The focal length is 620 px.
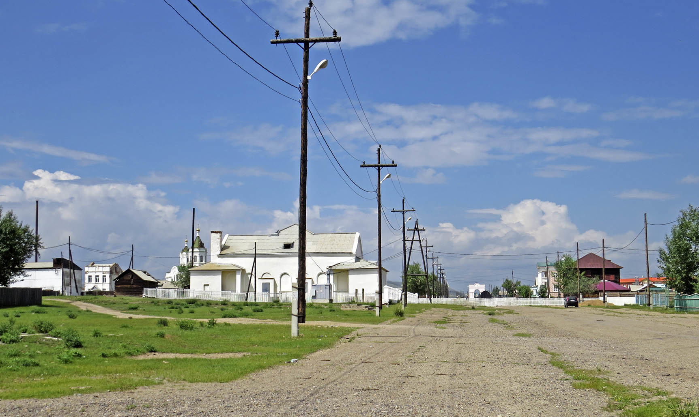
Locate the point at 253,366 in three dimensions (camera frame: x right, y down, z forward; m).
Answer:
(-1.92, 3.17, 12.31)

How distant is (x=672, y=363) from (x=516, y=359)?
3.19m

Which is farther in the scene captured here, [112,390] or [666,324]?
[666,324]

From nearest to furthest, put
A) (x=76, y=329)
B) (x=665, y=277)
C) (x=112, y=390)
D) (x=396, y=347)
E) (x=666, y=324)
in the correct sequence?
(x=112, y=390) → (x=396, y=347) → (x=76, y=329) → (x=666, y=324) → (x=665, y=277)

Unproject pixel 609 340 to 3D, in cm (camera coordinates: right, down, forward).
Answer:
(816, 416, 1940)

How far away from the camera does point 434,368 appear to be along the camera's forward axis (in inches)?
485

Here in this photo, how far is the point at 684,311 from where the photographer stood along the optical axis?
51.6 metres

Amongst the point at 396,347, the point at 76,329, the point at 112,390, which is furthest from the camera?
the point at 76,329

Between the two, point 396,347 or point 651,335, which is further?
point 651,335

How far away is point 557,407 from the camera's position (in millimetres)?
8115

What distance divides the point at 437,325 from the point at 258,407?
2123 centimetres

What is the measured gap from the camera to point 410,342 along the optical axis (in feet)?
61.9

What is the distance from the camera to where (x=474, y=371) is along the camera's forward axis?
38.6 feet

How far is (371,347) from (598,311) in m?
41.9

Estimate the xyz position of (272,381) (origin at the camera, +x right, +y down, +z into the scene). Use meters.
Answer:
(-1.34, 2.98, 10.62)

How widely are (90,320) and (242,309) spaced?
1735cm

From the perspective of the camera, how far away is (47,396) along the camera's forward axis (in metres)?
8.49

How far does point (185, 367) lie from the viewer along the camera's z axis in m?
12.1

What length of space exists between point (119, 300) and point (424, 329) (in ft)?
150

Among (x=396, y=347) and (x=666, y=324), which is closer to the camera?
(x=396, y=347)

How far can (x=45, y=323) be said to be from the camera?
18934 millimetres

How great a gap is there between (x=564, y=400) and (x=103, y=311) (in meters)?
37.4

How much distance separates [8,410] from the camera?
24.7ft
